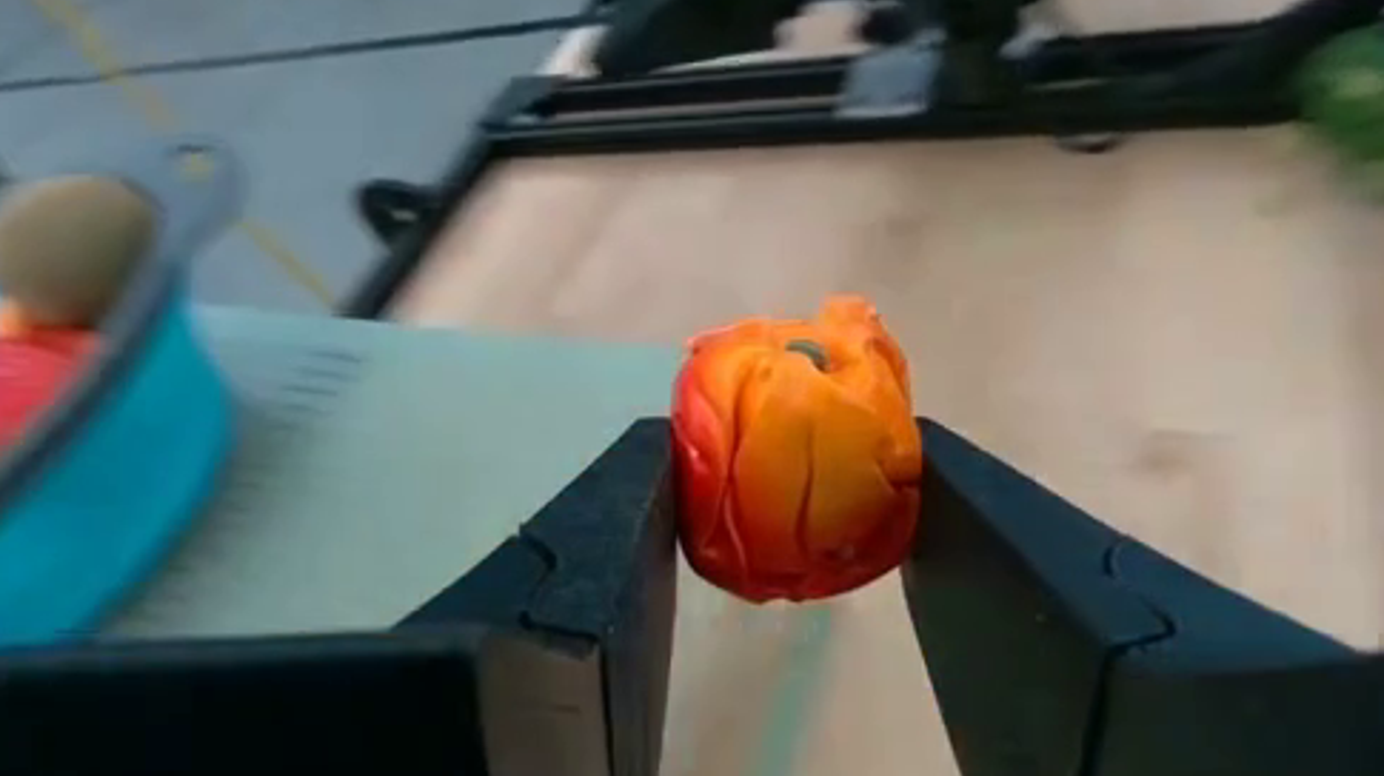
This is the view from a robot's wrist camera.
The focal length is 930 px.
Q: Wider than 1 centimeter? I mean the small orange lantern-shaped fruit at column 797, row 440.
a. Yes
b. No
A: a
